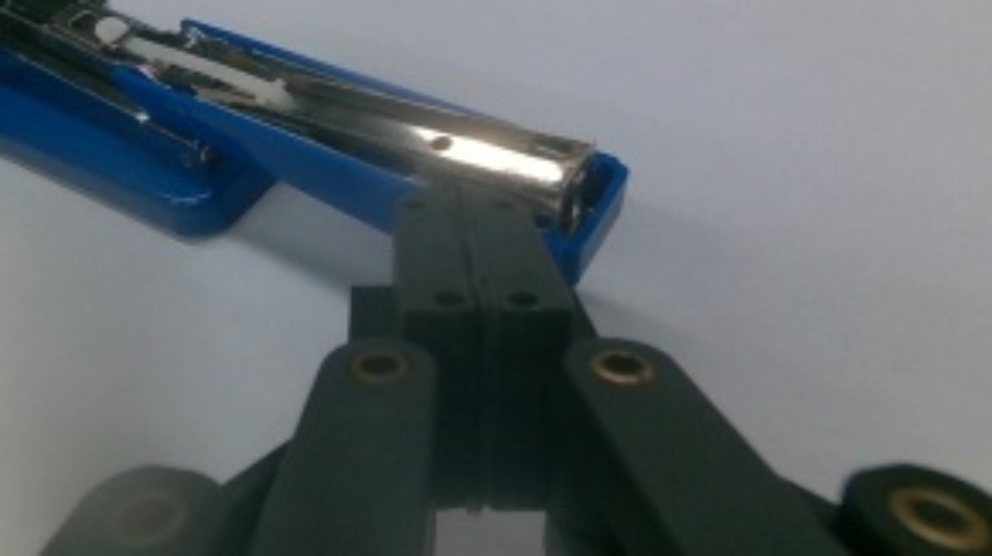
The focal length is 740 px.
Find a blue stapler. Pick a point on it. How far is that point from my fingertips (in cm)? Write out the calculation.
Where the fingertips would meet: pixel (446, 243), depth ≈ 11.2 cm
Blue stapler: pixel (178, 117), depth ≈ 16.7 cm
Ahead = object depth − fingertip depth = 16.7 − 11.2 = 5.5 cm
Right of the fingertips ≈ -5.6 cm
Down from the fingertips ≈ -2.5 cm
Distance = √(ahead² + right² + down²) = √(5.5² + (-5.6)² + (-2.5)²) = 8.2 cm
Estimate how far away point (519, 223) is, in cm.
9.4
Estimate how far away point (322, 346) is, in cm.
15.2
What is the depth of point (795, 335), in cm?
14.4
